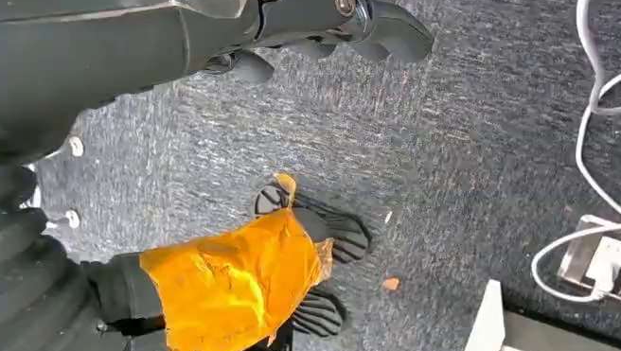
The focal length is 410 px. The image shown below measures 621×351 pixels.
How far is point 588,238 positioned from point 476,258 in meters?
0.16

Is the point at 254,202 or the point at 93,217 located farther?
the point at 93,217

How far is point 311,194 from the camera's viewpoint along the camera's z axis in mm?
768

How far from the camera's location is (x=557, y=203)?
1.942ft

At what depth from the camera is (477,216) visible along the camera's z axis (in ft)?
2.12

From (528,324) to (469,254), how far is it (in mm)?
133

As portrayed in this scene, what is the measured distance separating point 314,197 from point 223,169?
0.682 feet

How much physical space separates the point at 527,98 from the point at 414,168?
201mm

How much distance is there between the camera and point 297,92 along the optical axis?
2.389 ft

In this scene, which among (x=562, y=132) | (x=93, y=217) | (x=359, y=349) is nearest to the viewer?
(x=562, y=132)

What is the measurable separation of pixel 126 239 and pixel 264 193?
45.5cm

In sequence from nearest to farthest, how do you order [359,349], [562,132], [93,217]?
1. [562,132]
2. [359,349]
3. [93,217]

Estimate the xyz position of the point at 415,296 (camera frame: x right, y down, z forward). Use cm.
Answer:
(18.9, 21.9, 73.4)

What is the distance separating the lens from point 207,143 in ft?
2.77

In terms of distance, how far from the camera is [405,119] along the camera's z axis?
2.152 ft

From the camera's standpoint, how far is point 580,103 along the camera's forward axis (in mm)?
546

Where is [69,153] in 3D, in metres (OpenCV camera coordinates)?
(-0.613, -0.056, 1.045)

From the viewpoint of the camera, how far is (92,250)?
43.30 inches

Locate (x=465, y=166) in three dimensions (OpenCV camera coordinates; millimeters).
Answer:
(246, -15, 635)

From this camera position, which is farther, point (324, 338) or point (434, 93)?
point (324, 338)

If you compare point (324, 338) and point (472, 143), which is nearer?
point (472, 143)

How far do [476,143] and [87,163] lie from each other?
2.979 feet

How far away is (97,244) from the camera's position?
108.3 centimetres
